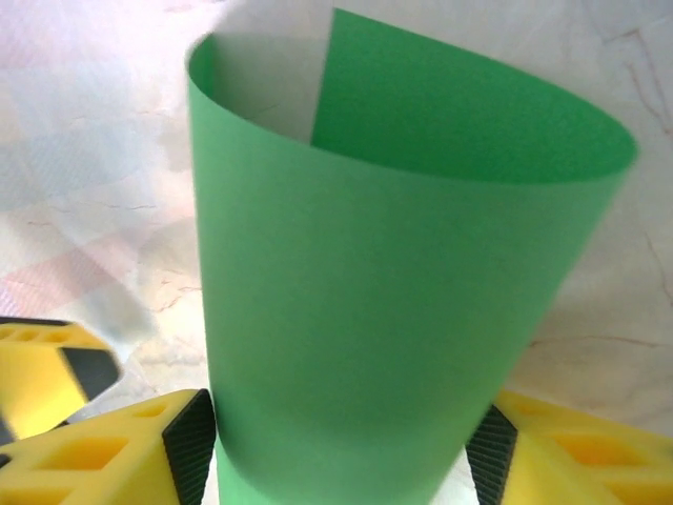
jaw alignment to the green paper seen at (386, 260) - right: 0.6 cm / up: 4.9 cm
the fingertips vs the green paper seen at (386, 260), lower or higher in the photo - lower
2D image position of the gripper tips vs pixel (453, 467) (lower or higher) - higher
